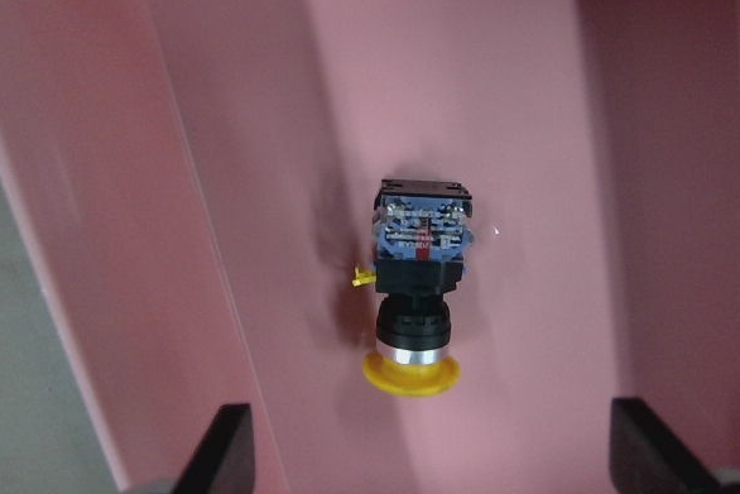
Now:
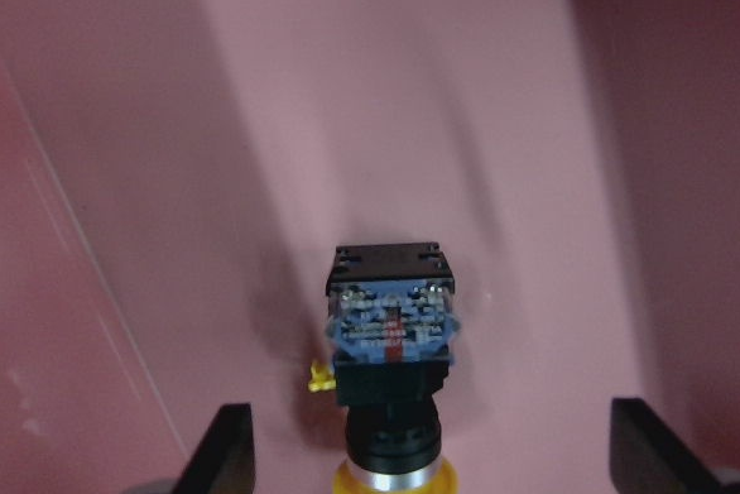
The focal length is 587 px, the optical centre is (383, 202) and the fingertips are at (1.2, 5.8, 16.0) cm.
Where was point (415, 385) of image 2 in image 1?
[436, 280]
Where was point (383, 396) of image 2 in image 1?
[411, 287]
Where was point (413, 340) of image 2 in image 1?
[438, 245]
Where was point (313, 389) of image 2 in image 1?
[356, 284]
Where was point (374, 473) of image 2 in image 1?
[397, 348]
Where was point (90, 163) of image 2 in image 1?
[204, 101]
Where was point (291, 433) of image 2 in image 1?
[330, 329]
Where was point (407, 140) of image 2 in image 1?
[444, 102]
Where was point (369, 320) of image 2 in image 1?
[407, 226]
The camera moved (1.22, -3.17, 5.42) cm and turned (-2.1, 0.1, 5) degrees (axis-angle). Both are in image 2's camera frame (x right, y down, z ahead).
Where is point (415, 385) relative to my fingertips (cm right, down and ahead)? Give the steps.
Match in image 1: (436, 280)
Lens distortion: small
Corrected for the turn = (436, 280) rotated by (2.1, -0.1, -5) degrees = (440, 253)
Disparity in y = 253 - 385 = -132 px
Pixels from centre = 253 - 202 = 51 px
Depth = (focal length * move down - pixels from centre * move ahead) / disparity = (587 * (-3.17) - 51 * 5.42) / (-132) = (-1860.79 - 276.42) / (-132) = -2137.21 / (-132) = 16.2 cm
Right of the camera = (x - centre x) * depth / focal length = (415 - 383) * 16.2 / 587 = 0.9 cm
Down from the camera = (y - centre y) * depth / focal length = (385 - 202) * 16.2 / 587 = 5.1 cm
From the fingertips = (right, down, depth) - fingertips = (0.9, 5.1, 16.2) - (1.2, 5.8, 16.0) = (-0.3, -0.7, 0.2) cm
Between the fingers? yes
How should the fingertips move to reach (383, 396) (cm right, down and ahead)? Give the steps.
Match in image 1: (411, 287)
Lens distortion: small
Corrected for the turn = (411, 287) rotated by (2.1, -0.1, -5) degrees = (416, 262)
Disparity in y = 262 - 396 = -134 px
Pixels from centre = 262 - 202 = 60 px
Depth = (focal length * move down - pixels from centre * move ahead) / disparity = (587 * (-3.17) - 60 * 5.42) / (-134) = (-1860.79 - 325.2) / (-134) = -2185.99 / (-134) = 16.3 cm
Right of the camera = (x - centre x) * depth / focal length = (383 - 383) * 16.3 / 587 = 0.0 cm
Down from the camera = (y - centre y) * depth / focal length = (396 - 202) * 16.3 / 587 = 5.4 cm
From the fingertips = (right, down, depth) - fingertips = (0.0, 5.4, 16.3) - (1.2, 5.8, 16.0) = (-1.2, -0.4, 0.3) cm
Between the fingers? yes
